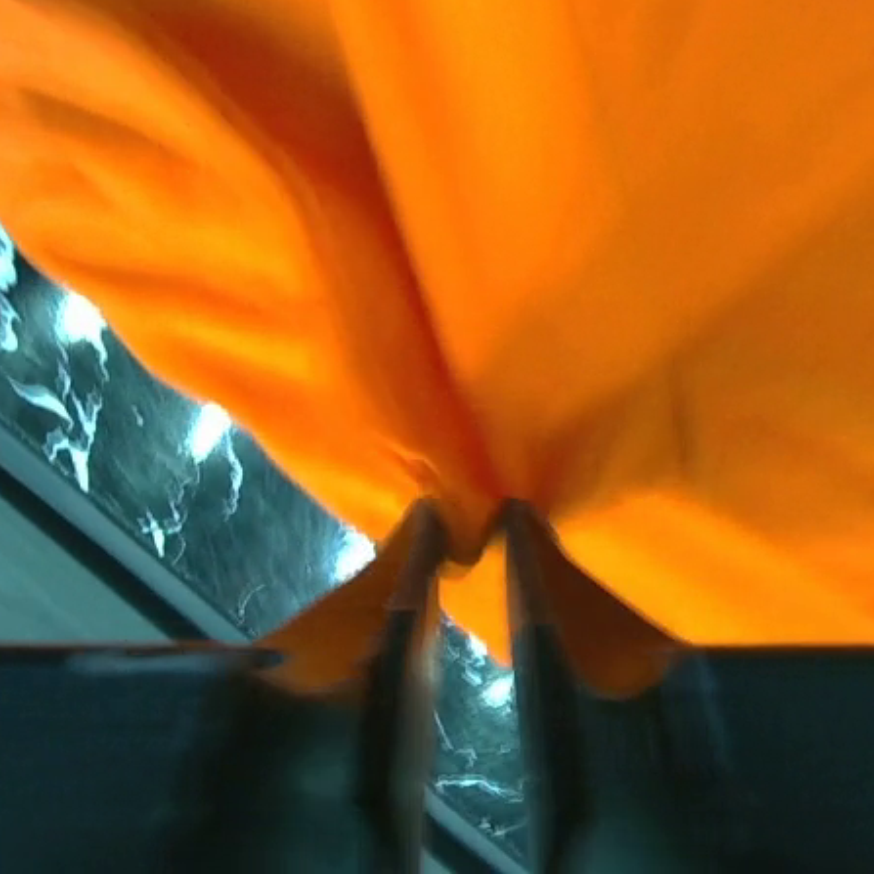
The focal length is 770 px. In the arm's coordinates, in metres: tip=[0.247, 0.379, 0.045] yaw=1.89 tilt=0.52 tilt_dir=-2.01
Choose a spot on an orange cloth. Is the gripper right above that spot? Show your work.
Orange cloth: pixel (687, 243)
Spot straight below the gripper: (470, 512)
Offset right in the picture: about 0.031 m
Offset up in the picture: about 0.051 m
Picture right, in the arm's axes = (cos(yaw), sin(yaw)) = (cos(1.89), sin(1.89)) = (-0.314, 0.949)
Picture up, in the arm's axes = (-sin(yaw), cos(yaw)) = (-0.949, -0.314)
Move = offset right * picture right + offset up * picture up = 0.031 * (-0.314, 0.949) + 0.051 * (-0.949, -0.314) = (-0.058, 0.013) m
Target = tip + move = (0.247, 0.379) + (-0.058, 0.013) = (0.189, 0.392) m
Length of the move = sqrt((-0.058)^2 + 0.013^2) = 0.059 m
Lined up (within 0.02 m)? 0.059 >= 0.02, so no
